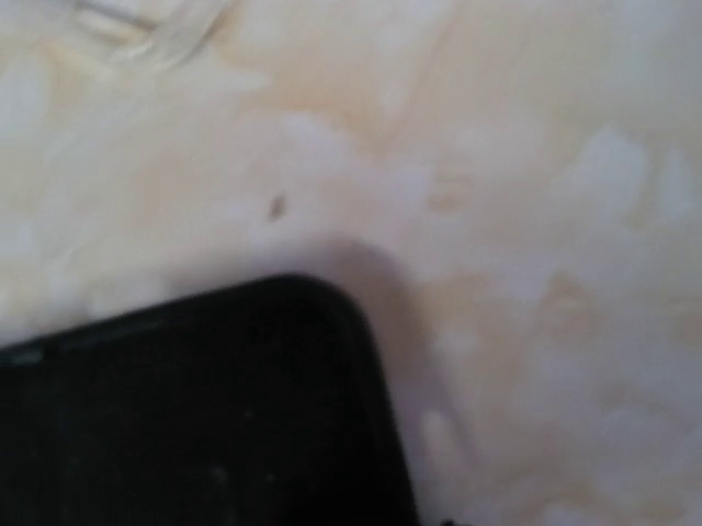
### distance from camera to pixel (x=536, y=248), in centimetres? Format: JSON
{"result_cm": 9.8}

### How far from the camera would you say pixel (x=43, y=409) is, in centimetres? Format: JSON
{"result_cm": 11.2}

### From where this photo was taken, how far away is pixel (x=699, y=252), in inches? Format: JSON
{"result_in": 3.6}

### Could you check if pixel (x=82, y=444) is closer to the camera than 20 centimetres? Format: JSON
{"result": true}

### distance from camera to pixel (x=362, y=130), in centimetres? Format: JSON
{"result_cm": 10.7}

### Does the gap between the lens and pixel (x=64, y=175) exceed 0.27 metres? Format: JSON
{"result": false}

